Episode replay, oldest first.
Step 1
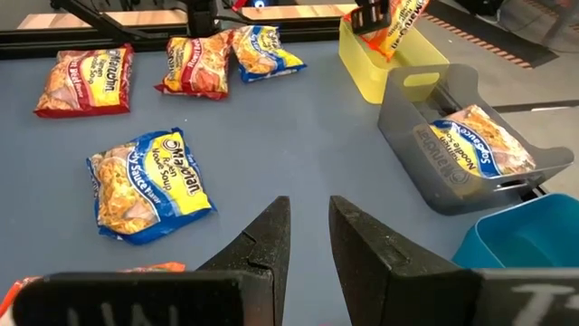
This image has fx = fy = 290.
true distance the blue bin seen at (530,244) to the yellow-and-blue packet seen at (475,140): 12.8 centimetres
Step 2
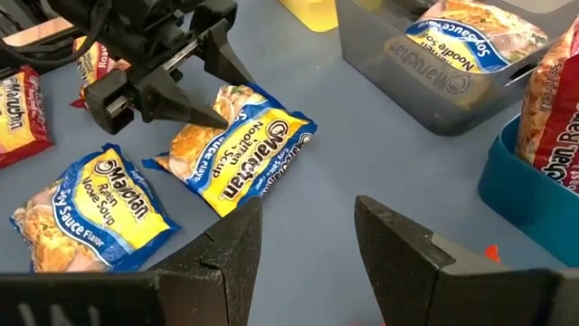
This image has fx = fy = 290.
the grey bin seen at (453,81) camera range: 22.6 centimetres
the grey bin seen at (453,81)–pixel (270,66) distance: 21.8 centimetres
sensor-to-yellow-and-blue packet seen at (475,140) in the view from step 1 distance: 35.4 centimetres
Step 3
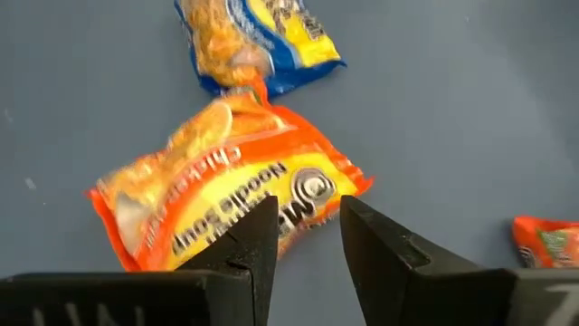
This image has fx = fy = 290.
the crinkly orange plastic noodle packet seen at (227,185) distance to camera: 14.8 centimetres
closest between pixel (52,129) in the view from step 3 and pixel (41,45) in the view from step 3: Pixel (52,129) in the view from step 3
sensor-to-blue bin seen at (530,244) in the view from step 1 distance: 31.9 centimetres
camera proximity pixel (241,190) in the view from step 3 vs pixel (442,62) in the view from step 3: Pixel (241,190) in the view from step 3
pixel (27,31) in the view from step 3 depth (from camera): 28.5 centimetres
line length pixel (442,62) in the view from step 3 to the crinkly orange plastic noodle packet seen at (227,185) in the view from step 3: 19.9 centimetres
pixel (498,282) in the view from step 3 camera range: 4.0 centimetres
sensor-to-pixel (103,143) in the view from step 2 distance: 33.6 centimetres
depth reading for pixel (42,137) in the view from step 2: 33.7 centimetres
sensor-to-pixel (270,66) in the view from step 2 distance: 37.2 centimetres
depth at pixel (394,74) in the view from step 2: 28.4 centimetres
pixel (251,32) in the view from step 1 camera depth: 51.7 centimetres
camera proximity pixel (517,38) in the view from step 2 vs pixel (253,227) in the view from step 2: Pixel (253,227) in the view from step 2
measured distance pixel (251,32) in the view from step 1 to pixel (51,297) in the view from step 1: 54.2 centimetres
